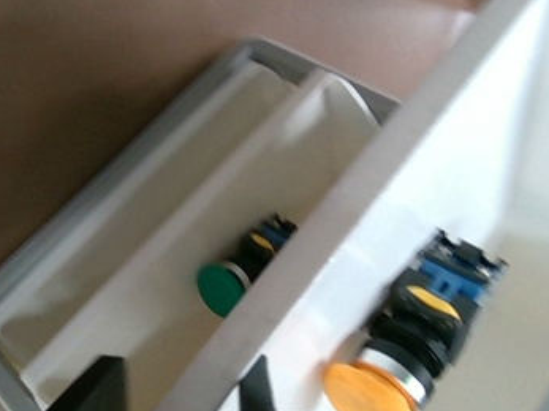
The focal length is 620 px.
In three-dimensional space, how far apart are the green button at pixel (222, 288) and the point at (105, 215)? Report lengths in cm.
Looks like 8.7 cm.
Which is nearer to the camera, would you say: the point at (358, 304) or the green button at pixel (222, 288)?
Closer: the point at (358, 304)
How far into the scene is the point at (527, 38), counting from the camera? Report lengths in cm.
That's 25.5 cm.
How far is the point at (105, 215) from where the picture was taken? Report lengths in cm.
Estimated at 38.5 cm.
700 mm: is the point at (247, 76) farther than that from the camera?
No.
